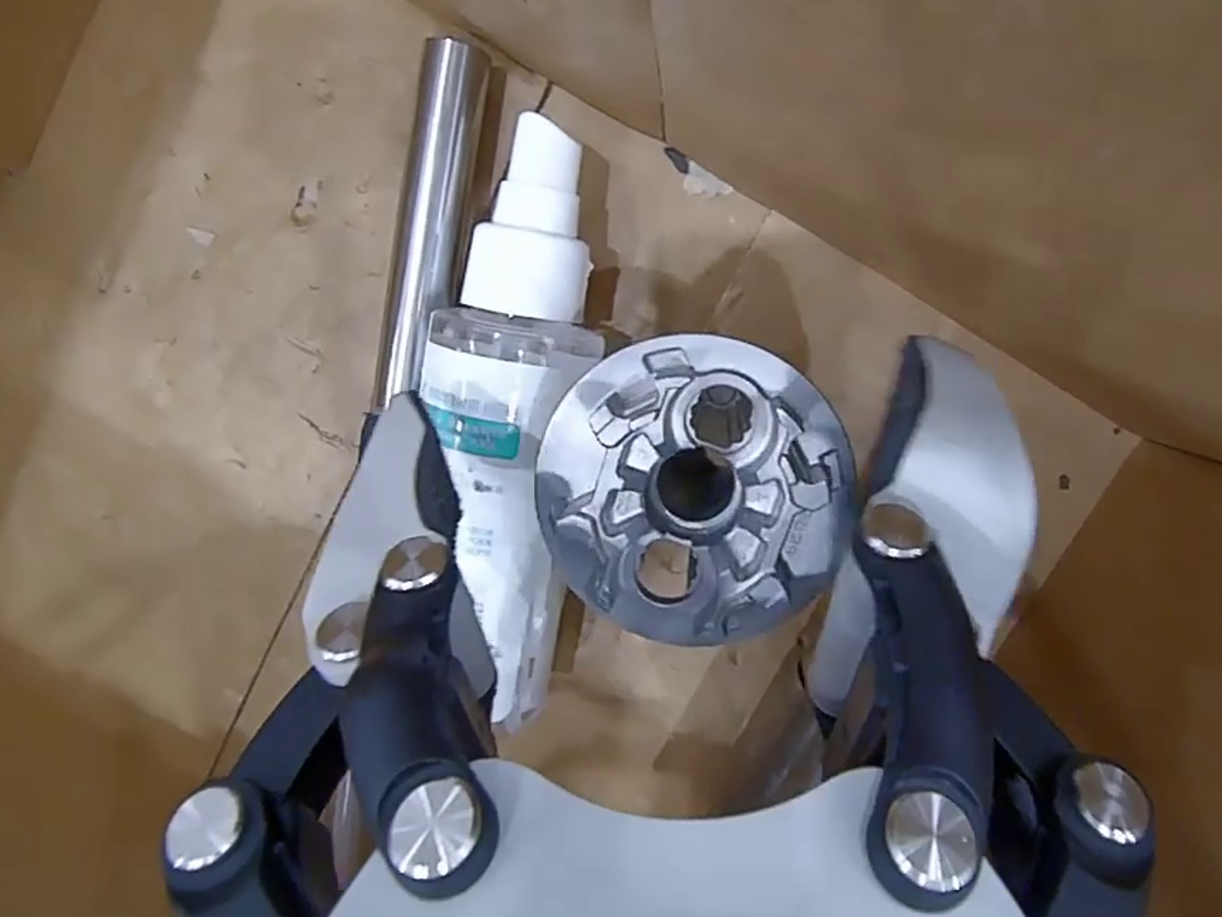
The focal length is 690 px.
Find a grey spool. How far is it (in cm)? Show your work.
Pixel: (694, 491)
Edges: (695, 334), (695, 644)
Size in the image = 644 - 334 = 310 px
Physical size: about 5.0 cm
Depth = focal length * physical size / size in the image = 690 * 5.0 / 310 = 11.1 cm
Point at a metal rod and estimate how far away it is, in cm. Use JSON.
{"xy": [453, 78], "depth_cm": 15.6}
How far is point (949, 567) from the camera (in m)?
0.081
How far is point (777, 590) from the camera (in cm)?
11.0
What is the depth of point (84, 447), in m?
0.180
